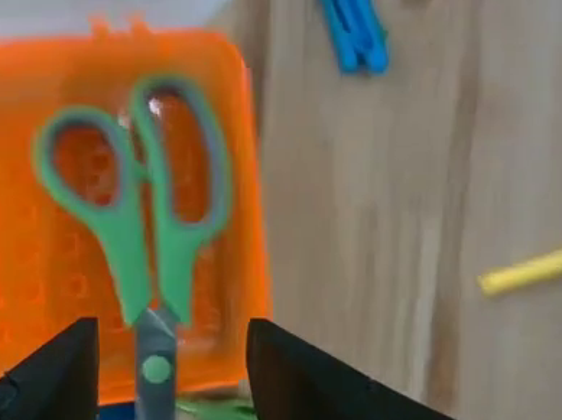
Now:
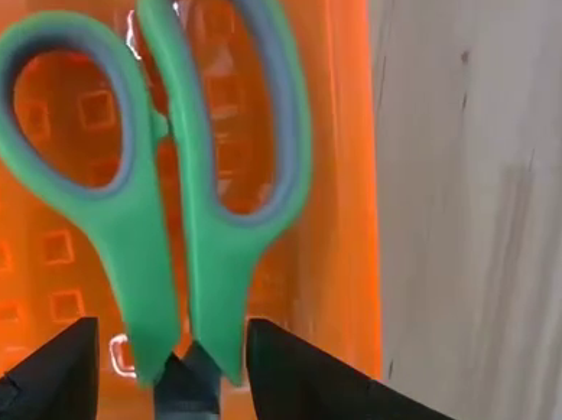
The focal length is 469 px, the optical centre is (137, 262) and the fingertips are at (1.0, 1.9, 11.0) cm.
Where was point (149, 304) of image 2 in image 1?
[131, 274]
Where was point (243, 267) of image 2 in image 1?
[190, 254]
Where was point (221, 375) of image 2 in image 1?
[173, 324]
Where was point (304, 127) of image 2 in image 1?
[224, 174]
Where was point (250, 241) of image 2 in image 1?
[195, 238]
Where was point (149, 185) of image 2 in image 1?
[133, 205]
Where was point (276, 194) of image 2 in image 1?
[210, 210]
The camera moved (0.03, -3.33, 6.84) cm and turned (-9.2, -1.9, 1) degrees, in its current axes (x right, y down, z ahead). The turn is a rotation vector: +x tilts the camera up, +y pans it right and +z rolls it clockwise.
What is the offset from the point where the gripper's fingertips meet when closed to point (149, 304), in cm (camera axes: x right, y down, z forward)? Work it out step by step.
In image 1: (131, 274)
Lens distortion: small
Corrected for the turn = (131, 274) rotated by (9.2, 1.9, -1) degrees = (146, 198)
Parallax in y = 198 - 304 = -106 px
Pixels from centre = 198 - 262 = -64 px
Depth = (focal length * move down - pixels from centre * move ahead) / parallax = (469 * (-3.33) - (-64) * 6.84) / (-106) = (-1561.77 - (-437.76)) / (-106) = -1124.01 / (-106) = 10.6 cm
Right of the camera = (x - centre x) * depth / focal length = (149 - 137) * 10.6 / 469 = 0.3 cm
Down from the camera = (y - centre y) * depth / focal length = (304 - 262) * 10.6 / 469 = 0.9 cm
From the fingertips = (right, down, depth) - fingertips = (0.3, 0.9, 10.6) - (1.0, 1.9, 11.0) = (-0.7, -1.0, -0.4) cm
Between the fingers? maybe
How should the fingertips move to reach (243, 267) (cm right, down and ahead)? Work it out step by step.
In image 1: (190, 254)
Lens distortion: small
Corrected for the turn = (190, 254) rotated by (9.2, 1.9, -1) degrees = (206, 177)
Parallax in y = 177 - 267 = -90 px
Pixels from centre = 177 - 262 = -85 px
Depth = (focal length * move down - pixels from centre * move ahead) / parallax = (469 * (-3.33) - (-85) * 6.84) / (-90) = (-1561.77 - (-581.4)) / (-90) = -980.37 / (-90) = 10.9 cm
Right of the camera = (x - centre x) * depth / focal length = (243 - 137) * 10.9 / 469 = 2.5 cm
Down from the camera = (y - centre y) * depth / focal length = (267 - 262) * 10.9 / 469 = 0.1 cm
From the fingertips = (right, down, depth) - fingertips = (2.5, 0.1, 10.9) - (1.0, 1.9, 11.0) = (1.5, -1.8, -0.1) cm
Between the fingers? maybe
